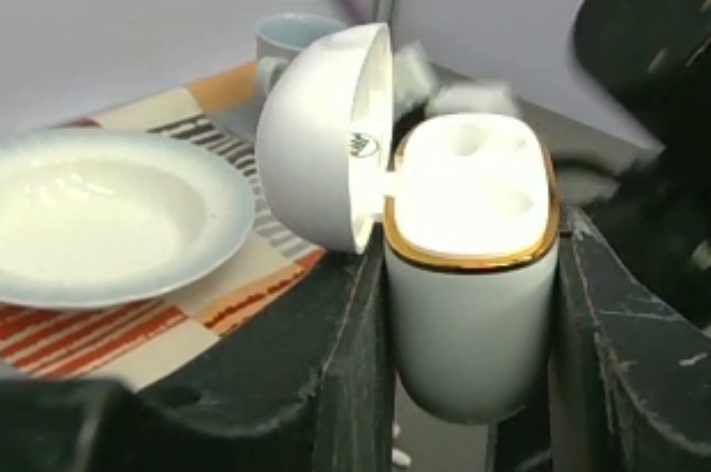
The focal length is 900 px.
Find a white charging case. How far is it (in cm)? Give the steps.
Location: (464, 202)
Edges: (310, 49), (544, 360)
Size in pixels = sqrt((544 - 310)^2 + (360 - 49)^2) = 389 px
Real size ≈ 5.2 cm
Distance from the camera = focal length * real size / size in pixels = 900 * 5.2 / 389 = 12.0 cm
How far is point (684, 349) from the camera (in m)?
0.088
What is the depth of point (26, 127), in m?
0.740
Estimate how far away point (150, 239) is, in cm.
58.1
